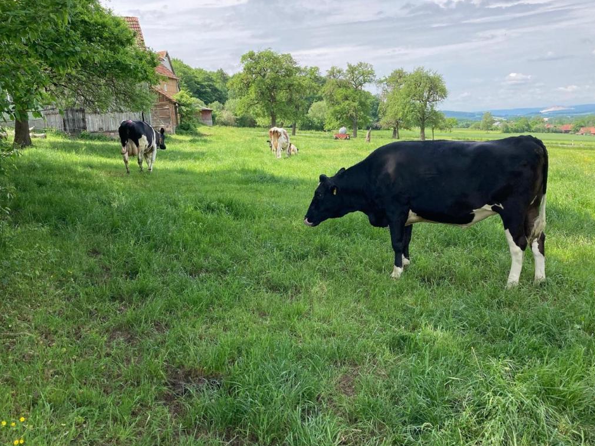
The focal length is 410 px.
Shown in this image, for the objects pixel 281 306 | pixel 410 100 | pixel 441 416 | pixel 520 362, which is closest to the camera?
pixel 441 416

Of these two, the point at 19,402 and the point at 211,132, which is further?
the point at 211,132

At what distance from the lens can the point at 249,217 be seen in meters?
7.99

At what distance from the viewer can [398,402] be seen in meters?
3.11

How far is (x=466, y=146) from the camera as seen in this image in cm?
534

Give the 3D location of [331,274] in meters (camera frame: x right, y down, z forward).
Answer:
(0.46, 0.70, 5.59)

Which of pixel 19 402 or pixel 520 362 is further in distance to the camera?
pixel 520 362

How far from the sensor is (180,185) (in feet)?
36.6

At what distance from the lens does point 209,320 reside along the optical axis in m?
4.34

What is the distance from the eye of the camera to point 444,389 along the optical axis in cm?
315

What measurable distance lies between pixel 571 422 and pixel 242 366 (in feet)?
8.04

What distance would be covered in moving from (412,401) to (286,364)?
1033 mm

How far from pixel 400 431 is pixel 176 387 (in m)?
1.78

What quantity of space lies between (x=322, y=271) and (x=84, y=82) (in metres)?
9.81

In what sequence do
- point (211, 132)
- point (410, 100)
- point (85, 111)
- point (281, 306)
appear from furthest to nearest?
point (410, 100) > point (211, 132) > point (85, 111) > point (281, 306)

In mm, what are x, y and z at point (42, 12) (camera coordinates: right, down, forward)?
(-2190, -1809, 3469)

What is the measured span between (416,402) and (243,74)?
153 ft

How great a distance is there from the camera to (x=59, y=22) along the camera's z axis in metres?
3.74

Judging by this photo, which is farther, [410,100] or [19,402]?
[410,100]

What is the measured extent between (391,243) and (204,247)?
291 cm

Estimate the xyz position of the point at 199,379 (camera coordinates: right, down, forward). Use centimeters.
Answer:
(-82, 130, 347)

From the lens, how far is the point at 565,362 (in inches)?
131

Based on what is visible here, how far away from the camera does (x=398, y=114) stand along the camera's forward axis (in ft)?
166
